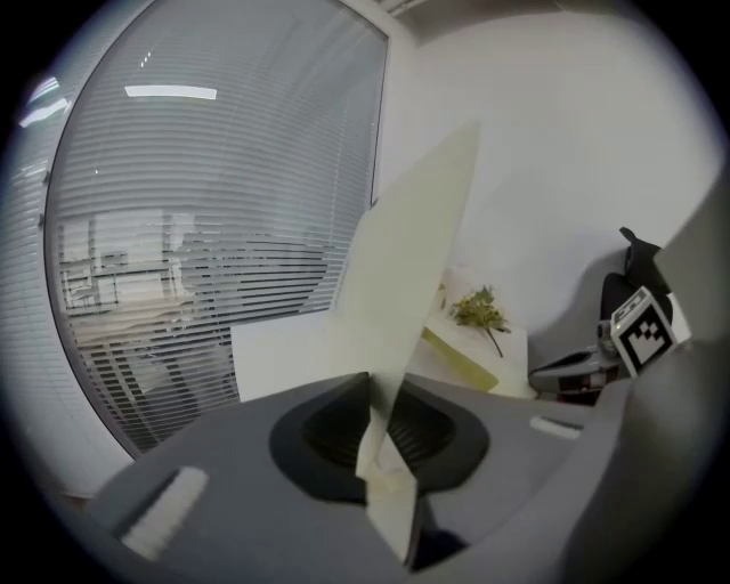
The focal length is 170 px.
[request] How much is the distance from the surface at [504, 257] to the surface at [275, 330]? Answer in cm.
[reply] 81.4
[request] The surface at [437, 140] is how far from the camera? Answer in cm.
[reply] 64.9
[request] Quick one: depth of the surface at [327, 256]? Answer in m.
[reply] 0.605
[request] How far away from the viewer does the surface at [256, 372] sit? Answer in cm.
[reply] 25.9
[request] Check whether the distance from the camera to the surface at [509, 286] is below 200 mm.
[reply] No.
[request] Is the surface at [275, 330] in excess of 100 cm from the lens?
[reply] No.
